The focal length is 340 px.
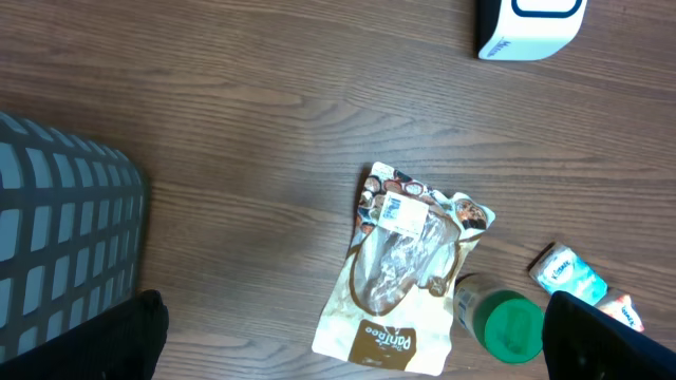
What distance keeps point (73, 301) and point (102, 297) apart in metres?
0.048

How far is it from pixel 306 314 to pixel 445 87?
310 mm

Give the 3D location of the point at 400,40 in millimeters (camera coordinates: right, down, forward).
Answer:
(70, -173, 393)

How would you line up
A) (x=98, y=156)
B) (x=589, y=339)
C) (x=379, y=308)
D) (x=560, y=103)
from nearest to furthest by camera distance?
(x=589, y=339)
(x=98, y=156)
(x=379, y=308)
(x=560, y=103)

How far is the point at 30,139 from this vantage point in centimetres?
19.3

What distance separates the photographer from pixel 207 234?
0.386 meters

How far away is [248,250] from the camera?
15.36 inches

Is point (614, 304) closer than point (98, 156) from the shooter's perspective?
No

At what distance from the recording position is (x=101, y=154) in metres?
0.279

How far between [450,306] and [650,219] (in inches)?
11.03

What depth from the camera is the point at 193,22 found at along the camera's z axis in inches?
14.79

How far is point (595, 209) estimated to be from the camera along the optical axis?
420 mm

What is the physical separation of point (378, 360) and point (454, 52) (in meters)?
0.367

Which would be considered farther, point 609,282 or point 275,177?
point 609,282

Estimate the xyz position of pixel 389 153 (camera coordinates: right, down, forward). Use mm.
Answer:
(57, -43, 398)

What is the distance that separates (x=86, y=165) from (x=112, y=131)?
15.6cm

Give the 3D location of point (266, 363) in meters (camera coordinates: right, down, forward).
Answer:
(-0.085, 0.201, 0.397)

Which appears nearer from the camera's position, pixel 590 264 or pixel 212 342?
pixel 212 342

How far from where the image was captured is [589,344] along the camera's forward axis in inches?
2.93

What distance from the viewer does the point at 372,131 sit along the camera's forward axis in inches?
15.55

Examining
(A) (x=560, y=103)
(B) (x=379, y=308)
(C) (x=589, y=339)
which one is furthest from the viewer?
(A) (x=560, y=103)

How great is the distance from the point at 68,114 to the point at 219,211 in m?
0.193

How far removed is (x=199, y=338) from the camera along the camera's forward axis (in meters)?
0.390
